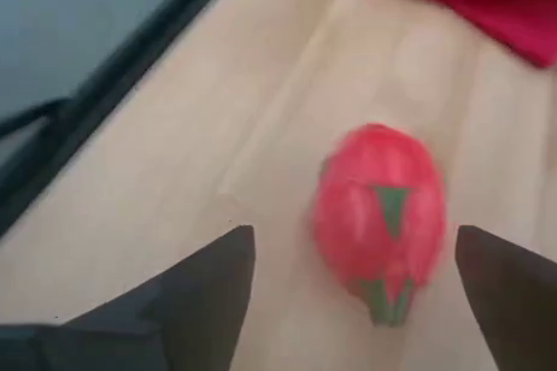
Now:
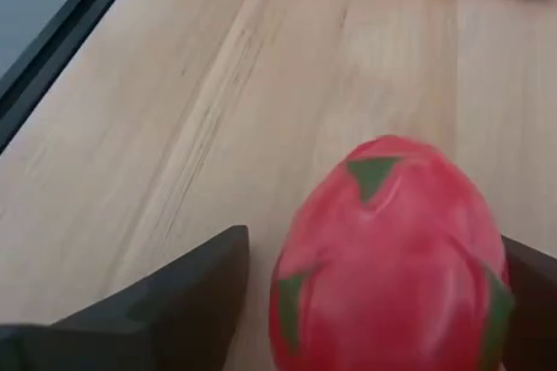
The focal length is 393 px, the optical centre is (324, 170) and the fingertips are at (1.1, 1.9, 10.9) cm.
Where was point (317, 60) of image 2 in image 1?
[375, 70]
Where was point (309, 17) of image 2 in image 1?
[374, 35]
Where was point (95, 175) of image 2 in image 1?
[214, 111]
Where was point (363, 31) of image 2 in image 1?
[411, 58]
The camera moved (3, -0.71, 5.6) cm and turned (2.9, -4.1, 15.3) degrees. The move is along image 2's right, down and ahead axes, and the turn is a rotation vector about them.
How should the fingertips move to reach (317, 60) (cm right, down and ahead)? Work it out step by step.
Match in image 1: (375, 70)
Lens distortion: small
With the camera's turn undone = (375, 70) rotated by (-2.9, 4.1, -15.3) degrees = (377, 76)
Shift in x = 377 - 317 = 60 px
Pixels from centre = 377 - 324 = 53 px
Depth = (focal length * move right - pixels from centre * move ahead) / shift = (393 * 3 - 53 * 5.6) / 60 = (1179 - 296.8) / 60 = 882.2 / 60 = 14.7 cm
Right of the camera = (x - centre x) * depth / focal length = (317 - 324) * 14.7 / 393 = -0.3 cm
Down from the camera = (y - centre y) * depth / focal length = (60 - 170) * 14.7 / 393 = -4.1 cm
From the fingertips = (right, down, depth) - fingertips = (-0.3, -4.1, 14.7) - (1.1, 1.9, 10.9) = (-1.4, -6.0, 3.8) cm
Between the fingers? no
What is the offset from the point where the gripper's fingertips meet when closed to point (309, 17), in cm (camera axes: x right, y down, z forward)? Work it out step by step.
Match in image 1: (374, 35)
Lens distortion: small
With the camera's turn undone = (374, 35) rotated by (-2.9, 4.1, -15.3) degrees = (367, 44)
Shift in x = 367 - 309 = 58 px
Pixels from centre = 367 - 324 = 43 px
Depth = (focal length * move right - pixels from centre * move ahead) / shift = (393 * 3 - 43 * 5.6) / 58 = (1179 - 240.8) / 58 = 938.2 / 58 = 16.2 cm
Right of the camera = (x - centre x) * depth / focal length = (309 - 324) * 16.2 / 393 = -0.6 cm
Down from the camera = (y - centre y) * depth / focal length = (17 - 170) * 16.2 / 393 = -6.3 cm
From the fingertips = (right, down, depth) - fingertips = (-0.6, -6.3, 16.2) - (1.1, 1.9, 10.9) = (-1.7, -8.2, 5.3) cm
Between the fingers? no
